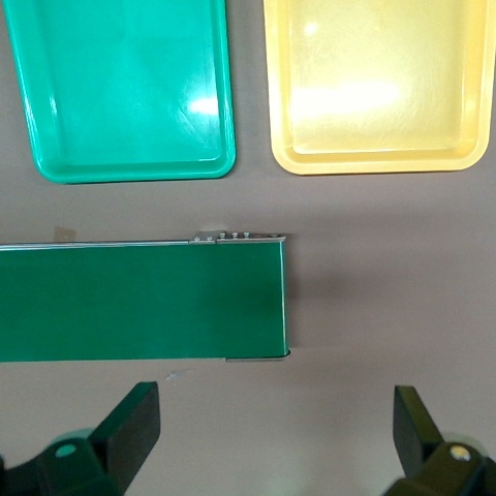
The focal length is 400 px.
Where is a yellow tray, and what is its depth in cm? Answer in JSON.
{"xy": [381, 83], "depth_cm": 49.4}
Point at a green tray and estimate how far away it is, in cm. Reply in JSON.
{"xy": [128, 88], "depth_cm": 49.7}
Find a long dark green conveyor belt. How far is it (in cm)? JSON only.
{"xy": [128, 300], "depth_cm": 49.1}
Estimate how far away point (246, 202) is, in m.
0.53
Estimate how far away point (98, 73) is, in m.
0.49
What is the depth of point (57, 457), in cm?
10.2
